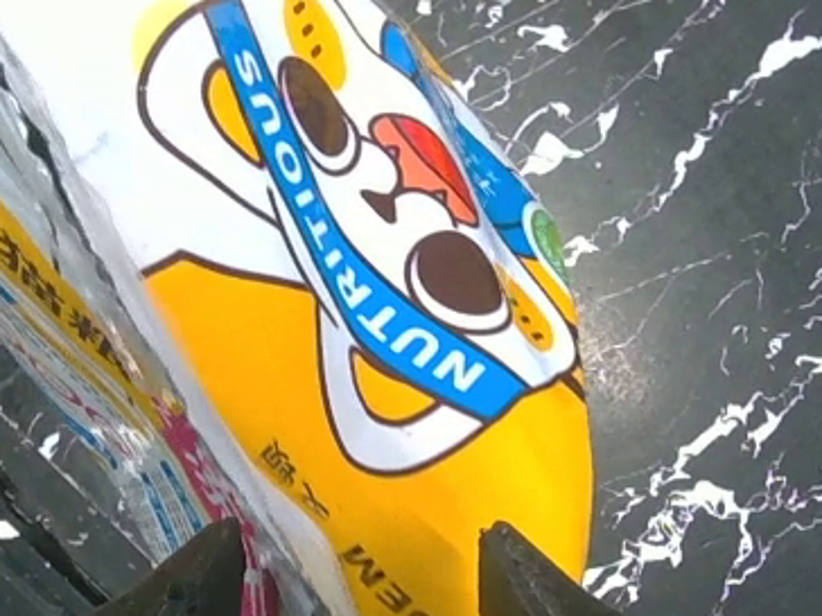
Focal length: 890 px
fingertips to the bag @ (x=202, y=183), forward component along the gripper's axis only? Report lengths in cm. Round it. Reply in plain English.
For the fingertips to be even with the bag @ (x=202, y=183), the arm must advance 5 cm.
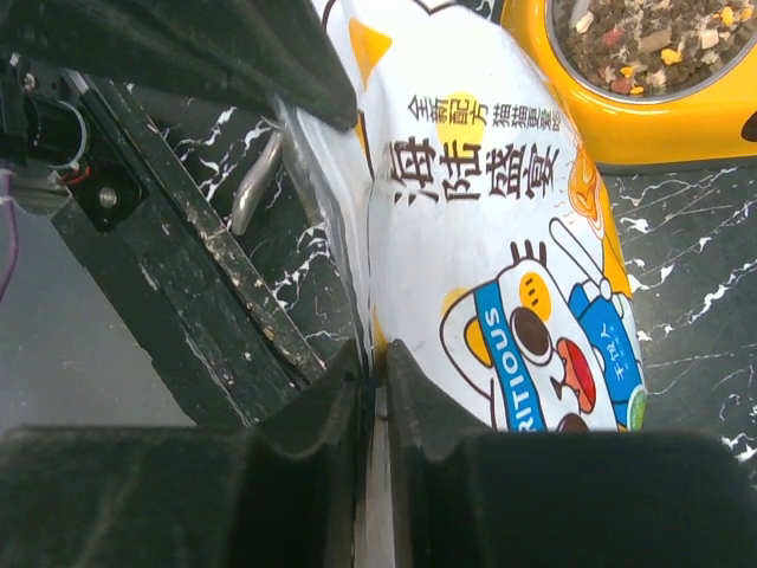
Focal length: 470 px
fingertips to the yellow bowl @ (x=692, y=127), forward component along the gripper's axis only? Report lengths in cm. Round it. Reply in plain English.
For the fingertips to be even with the yellow bowl @ (x=692, y=127), the arm must advance 21 cm.
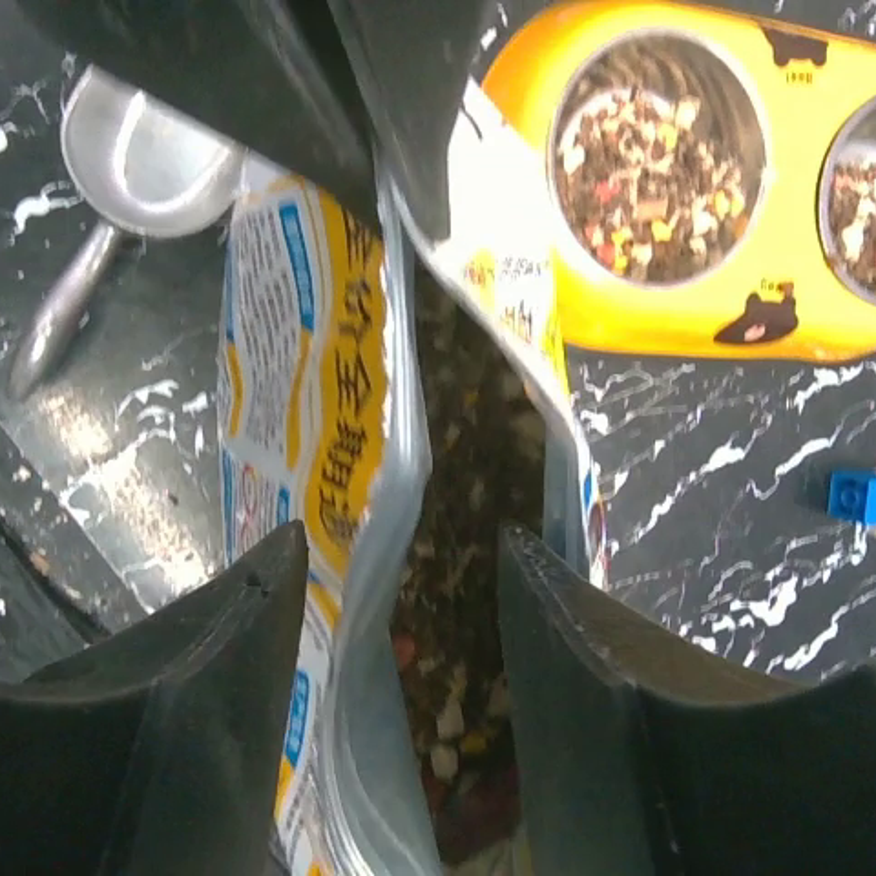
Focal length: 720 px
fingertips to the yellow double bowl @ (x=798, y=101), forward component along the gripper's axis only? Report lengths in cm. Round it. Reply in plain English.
For the fingertips to be even with the yellow double bowl @ (x=798, y=101), the arm must advance 33 cm.
